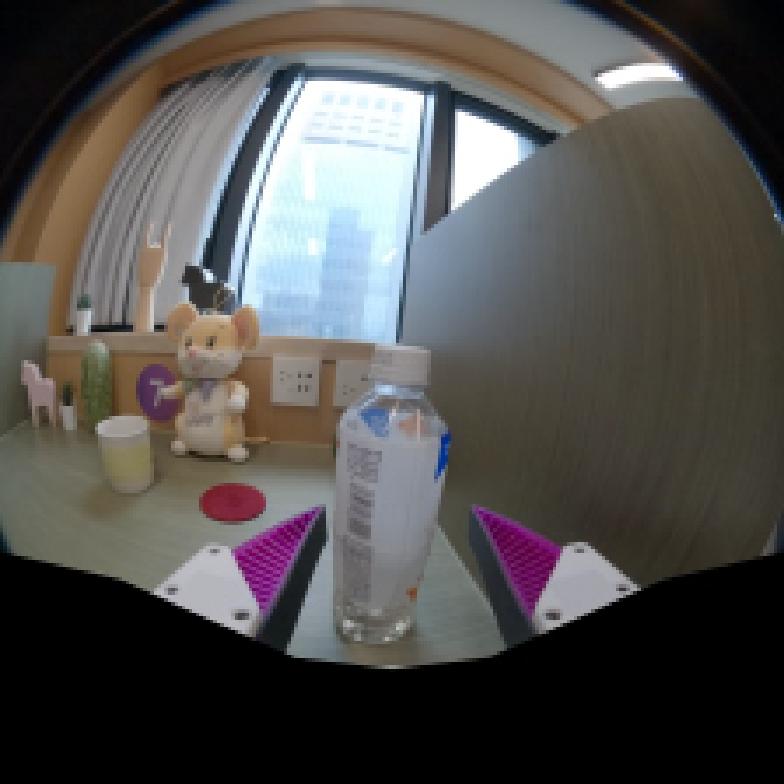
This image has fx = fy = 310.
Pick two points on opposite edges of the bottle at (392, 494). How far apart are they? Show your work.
Real span ~ 5.5 cm
Edge pixels: (338, 492), (439, 497)
Span in pixels = sqrt((439 - 338)**2 + (497 - 492)**2) = 101 px
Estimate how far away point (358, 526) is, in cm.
15.3
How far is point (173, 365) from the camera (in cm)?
48.2
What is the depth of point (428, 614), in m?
0.209
